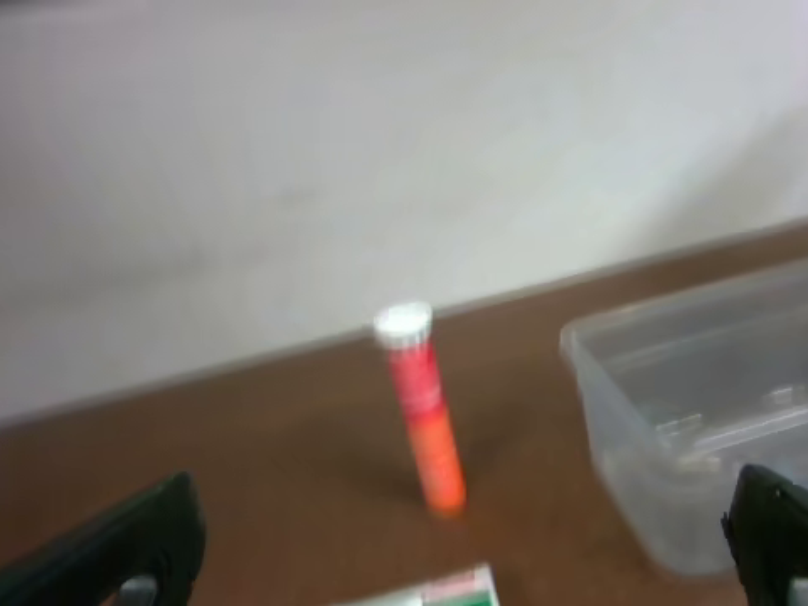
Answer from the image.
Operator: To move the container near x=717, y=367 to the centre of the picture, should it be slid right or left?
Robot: left
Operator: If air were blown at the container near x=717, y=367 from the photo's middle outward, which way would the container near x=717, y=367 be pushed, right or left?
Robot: right
